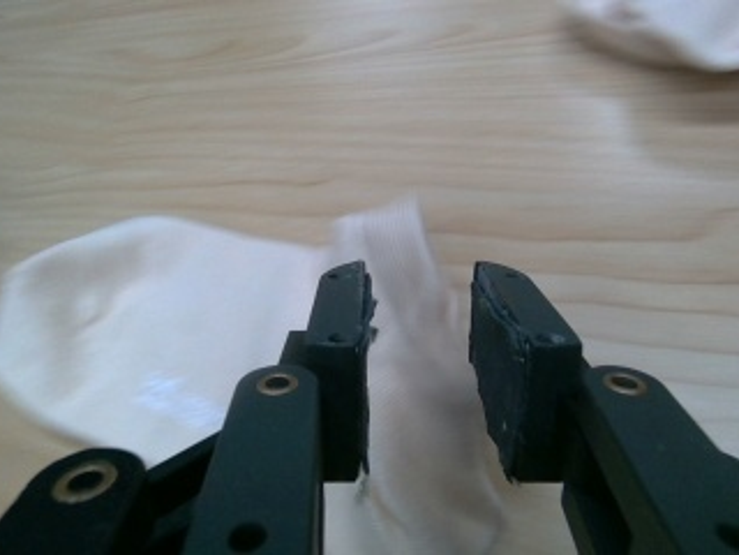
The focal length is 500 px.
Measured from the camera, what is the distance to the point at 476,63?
0.681 feet

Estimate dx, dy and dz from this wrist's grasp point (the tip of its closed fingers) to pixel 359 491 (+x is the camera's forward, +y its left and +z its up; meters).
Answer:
(0.014, 0.014, -0.047)

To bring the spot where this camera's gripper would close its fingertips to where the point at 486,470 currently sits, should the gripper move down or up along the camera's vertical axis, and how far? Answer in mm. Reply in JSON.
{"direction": "down", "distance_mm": 41}

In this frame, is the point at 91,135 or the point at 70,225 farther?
the point at 91,135

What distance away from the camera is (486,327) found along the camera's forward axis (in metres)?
0.088

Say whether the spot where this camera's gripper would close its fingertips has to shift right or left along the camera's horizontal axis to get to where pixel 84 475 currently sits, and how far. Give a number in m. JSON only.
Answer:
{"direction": "left", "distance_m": 0.044}

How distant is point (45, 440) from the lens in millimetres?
166

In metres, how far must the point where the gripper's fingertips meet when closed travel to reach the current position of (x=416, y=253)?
0.051

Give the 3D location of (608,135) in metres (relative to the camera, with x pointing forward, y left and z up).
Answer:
(0.168, -0.081, 0.048)

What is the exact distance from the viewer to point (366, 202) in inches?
7.20

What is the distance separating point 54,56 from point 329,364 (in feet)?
1.183

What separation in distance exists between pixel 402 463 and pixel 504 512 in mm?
27

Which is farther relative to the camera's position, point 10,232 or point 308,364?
point 10,232

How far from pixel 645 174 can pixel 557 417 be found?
115 millimetres

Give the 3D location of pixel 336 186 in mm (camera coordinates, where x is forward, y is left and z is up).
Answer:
(192, 13, 35)

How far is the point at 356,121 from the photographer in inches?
8.23

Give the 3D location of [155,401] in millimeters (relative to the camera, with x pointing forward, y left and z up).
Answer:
(161, 68, -39)

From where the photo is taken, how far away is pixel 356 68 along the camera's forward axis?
0.229m

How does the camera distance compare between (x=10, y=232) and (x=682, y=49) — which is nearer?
(x=682, y=49)

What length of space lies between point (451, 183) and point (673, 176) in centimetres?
6.9

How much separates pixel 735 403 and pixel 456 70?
0.516ft

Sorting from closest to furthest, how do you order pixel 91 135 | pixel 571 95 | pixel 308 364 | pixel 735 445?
pixel 308 364
pixel 735 445
pixel 571 95
pixel 91 135

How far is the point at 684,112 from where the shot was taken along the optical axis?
0.540 feet

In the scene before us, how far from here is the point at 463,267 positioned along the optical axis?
0.511 ft

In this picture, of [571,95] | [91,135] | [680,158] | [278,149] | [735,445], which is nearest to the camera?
[735,445]

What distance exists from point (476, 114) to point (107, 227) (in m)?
0.162

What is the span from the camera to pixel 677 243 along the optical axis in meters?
0.140
